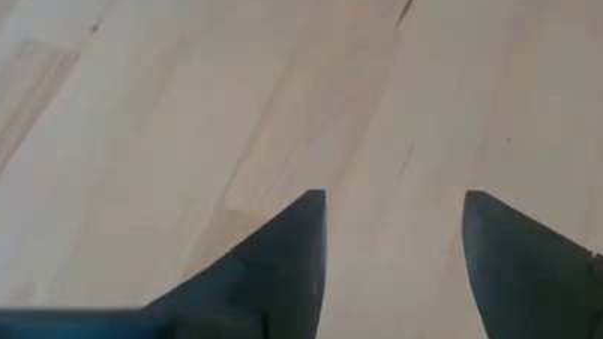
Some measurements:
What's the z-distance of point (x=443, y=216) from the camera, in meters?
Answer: The range from the camera to point (x=443, y=216) is 0.194 m.
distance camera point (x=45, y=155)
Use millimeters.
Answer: Relative to the camera, point (x=45, y=155) sits at a depth of 220 mm.
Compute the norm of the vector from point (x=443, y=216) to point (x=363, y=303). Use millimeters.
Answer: The distance separating point (x=443, y=216) and point (x=363, y=303) is roughly 47 mm.
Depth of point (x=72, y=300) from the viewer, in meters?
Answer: Seen from the camera, point (x=72, y=300) lies at a depth of 0.198 m.
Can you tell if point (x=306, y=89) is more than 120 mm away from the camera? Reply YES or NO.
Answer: YES.
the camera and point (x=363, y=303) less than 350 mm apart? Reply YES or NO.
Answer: YES.
